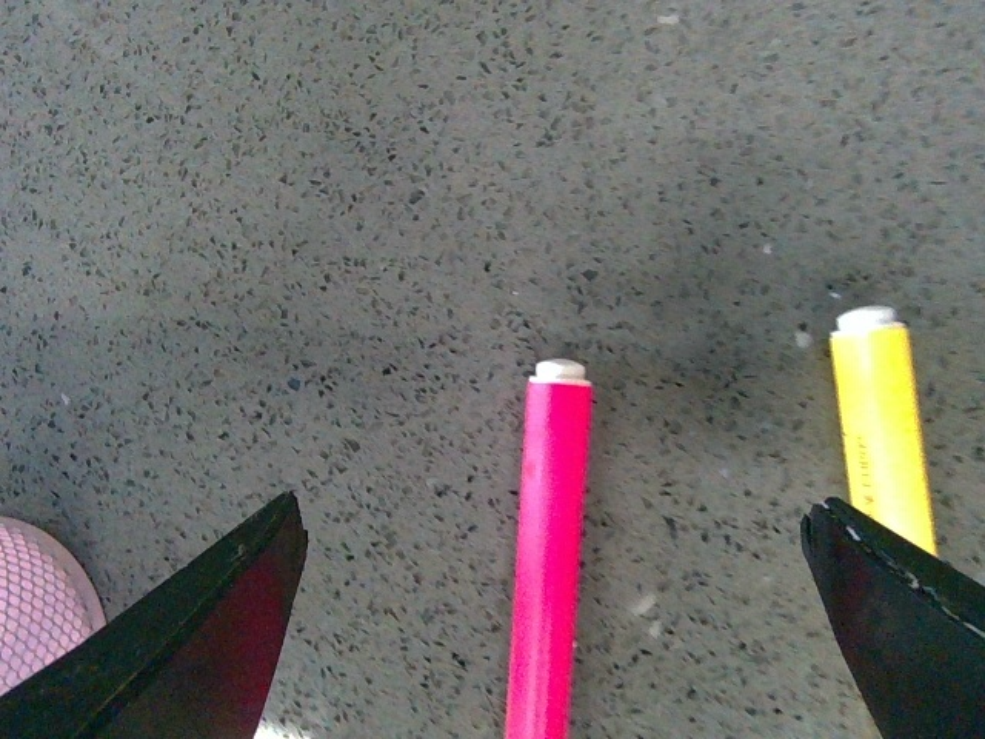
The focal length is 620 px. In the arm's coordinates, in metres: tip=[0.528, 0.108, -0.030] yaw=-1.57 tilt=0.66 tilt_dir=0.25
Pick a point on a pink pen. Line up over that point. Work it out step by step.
Pink pen: at (559, 391)
Going straight down, the gripper lands at: (562, 494)
Gap right in the image ~ -0.001 m
Gap up in the image ~ 0.024 m
Image right, in the arm's axes = (cos(yaw), sin(yaw)) = (cos(-1.57), sin(-1.57)) = (0.001, -1.000)
Image up, in the arm's axes = (-sin(yaw), cos(yaw)) = (1.000, 0.001)
Move = gap right * image right + gap up * image up = -0.001 * (0.001, -1.000) + 0.024 * (1.000, 0.001) = (0.024, 0.001) m
New position = tip + move = (0.528, 0.108) + (0.024, 0.001) = (0.552, 0.109) m
Distance to move = sqrt(0.024**2 + 0.001**2) = 0.024 m
Lined up before the move (within 0.02 m)? 0.024 >= 0.02, so no
